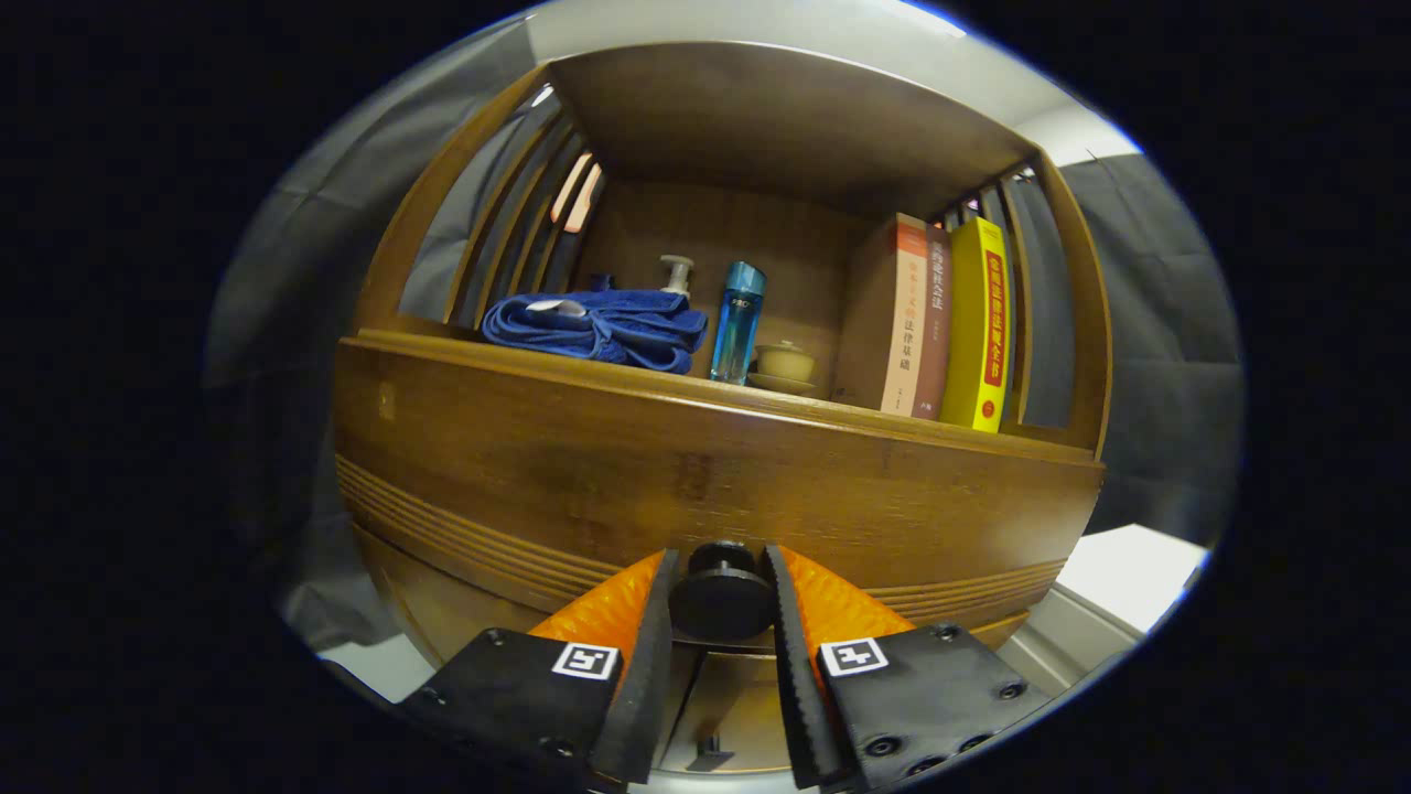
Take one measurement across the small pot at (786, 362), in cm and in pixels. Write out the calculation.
Real size ≈ 7.7 cm
Edge pixels: (759, 355), (813, 364)
Size in pixels = √((813 - 759)² + (364 - 355)²) = 55 px
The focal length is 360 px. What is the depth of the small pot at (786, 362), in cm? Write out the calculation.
Distance from the camera = focal length · real size / size in pixels = 360 · 7.7 / 55 = 50.4 cm
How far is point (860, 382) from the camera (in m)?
0.445
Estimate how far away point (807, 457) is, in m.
0.144
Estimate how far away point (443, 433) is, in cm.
13.9
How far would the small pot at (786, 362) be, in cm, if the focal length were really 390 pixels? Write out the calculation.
Distance from the camera = focal length · real size / size in pixels = 390 · 7.7 / 55 = 54.6 cm
